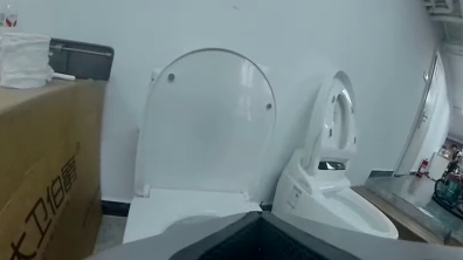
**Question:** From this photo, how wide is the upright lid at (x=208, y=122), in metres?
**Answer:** about 0.352 m

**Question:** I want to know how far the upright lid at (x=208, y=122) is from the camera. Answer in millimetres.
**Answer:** about 443 mm

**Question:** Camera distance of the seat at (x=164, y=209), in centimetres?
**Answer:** about 36.7 cm

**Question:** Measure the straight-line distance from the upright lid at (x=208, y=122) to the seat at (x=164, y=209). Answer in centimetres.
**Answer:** about 24.0 cm

